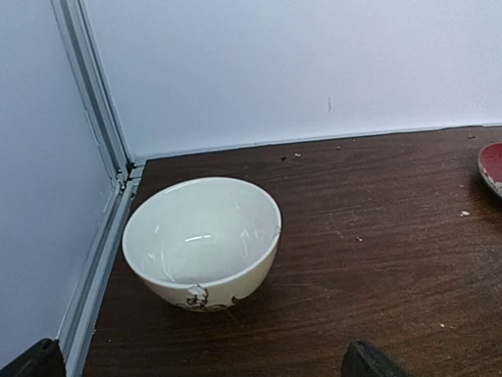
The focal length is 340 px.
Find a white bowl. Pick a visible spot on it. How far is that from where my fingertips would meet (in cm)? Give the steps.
Where the fingertips would meet: at (204, 365), depth: about 9.3 cm
White bowl: at (202, 241), depth: about 28.4 cm
Ahead = object depth - fingertip depth = 28.4 - 9.3 = 19.1 cm
Right of the fingertips: about 0.0 cm
Down from the fingertips: about -0.7 cm
Total distance = sqrt(ahead^2 + right^2 + down^2) = sqrt(19.1^2 + 0.0^2 + (-0.7)^2) = 19.1 cm
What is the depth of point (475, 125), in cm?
40.4
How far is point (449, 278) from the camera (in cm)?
22.9
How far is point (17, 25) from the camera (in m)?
0.283
